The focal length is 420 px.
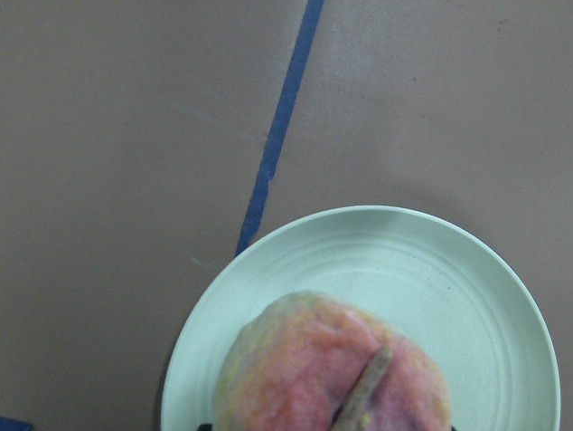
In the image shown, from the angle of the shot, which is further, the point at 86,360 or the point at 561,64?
the point at 561,64

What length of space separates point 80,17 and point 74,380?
21.6cm

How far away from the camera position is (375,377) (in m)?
0.163

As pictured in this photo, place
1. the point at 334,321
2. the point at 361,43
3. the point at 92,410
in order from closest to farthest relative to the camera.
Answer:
the point at 334,321 → the point at 92,410 → the point at 361,43

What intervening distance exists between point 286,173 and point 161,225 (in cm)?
8.3

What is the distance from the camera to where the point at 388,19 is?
0.273m

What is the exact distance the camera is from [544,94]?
283 millimetres

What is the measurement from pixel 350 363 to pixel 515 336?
145 mm

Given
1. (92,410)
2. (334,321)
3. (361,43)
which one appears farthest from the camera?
(361,43)

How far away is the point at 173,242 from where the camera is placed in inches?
9.99

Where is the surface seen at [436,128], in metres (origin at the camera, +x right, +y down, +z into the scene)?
(0.099, -0.057, 0.274)

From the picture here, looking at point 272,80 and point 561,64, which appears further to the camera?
point 561,64

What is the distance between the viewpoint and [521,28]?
0.283 m

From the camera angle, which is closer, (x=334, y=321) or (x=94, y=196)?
(x=334, y=321)

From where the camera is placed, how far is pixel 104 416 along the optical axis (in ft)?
0.809

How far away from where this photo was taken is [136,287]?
0.823ft

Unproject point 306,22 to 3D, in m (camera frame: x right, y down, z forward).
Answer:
(0.013, -0.123, 0.267)

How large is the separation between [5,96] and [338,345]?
0.773ft

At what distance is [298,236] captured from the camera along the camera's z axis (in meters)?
0.236

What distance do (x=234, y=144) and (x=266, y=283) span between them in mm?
88

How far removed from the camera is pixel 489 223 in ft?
0.909

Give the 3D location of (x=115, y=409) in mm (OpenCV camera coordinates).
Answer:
(-101, 115, 247)

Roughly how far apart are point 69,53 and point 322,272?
20.1cm
